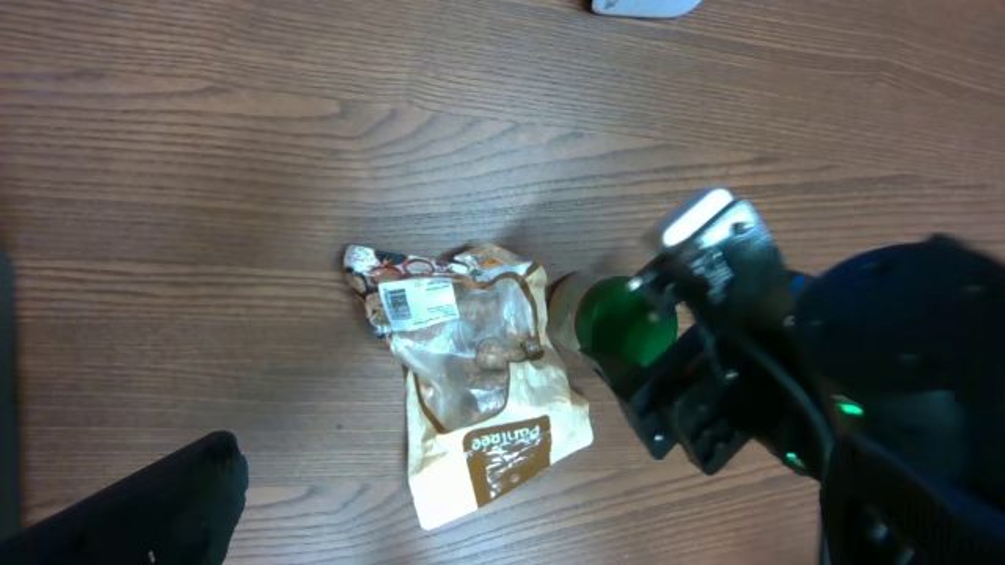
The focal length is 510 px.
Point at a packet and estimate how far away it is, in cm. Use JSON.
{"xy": [497, 415], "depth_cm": 37.0}
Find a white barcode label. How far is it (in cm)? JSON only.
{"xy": [420, 300], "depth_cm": 34.6}
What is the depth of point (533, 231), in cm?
40.6
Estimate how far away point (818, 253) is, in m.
0.48
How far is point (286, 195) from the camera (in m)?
0.36
